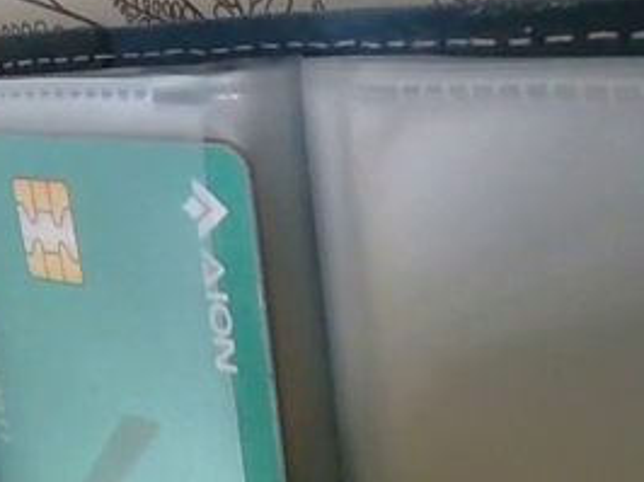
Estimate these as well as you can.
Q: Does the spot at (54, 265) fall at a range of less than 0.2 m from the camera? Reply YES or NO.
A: YES
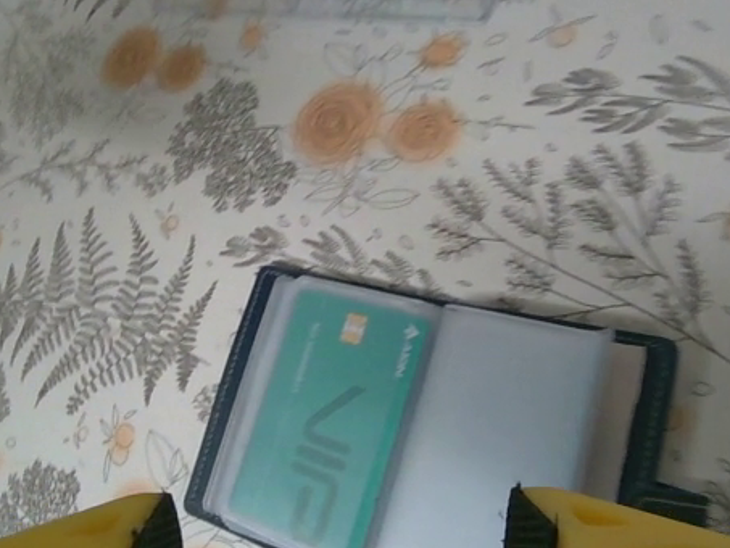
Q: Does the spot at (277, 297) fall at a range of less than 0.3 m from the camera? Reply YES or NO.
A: YES
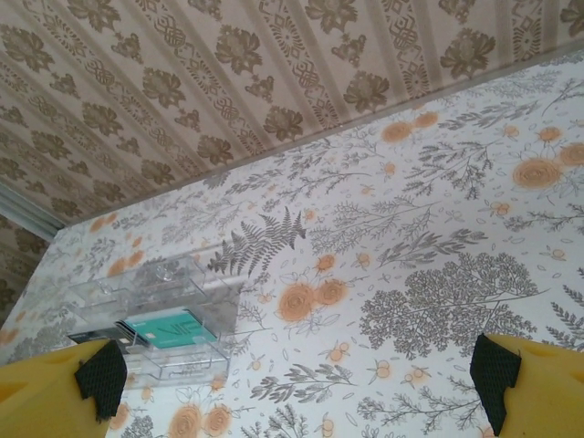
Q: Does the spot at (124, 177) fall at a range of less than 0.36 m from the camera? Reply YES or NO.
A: NO
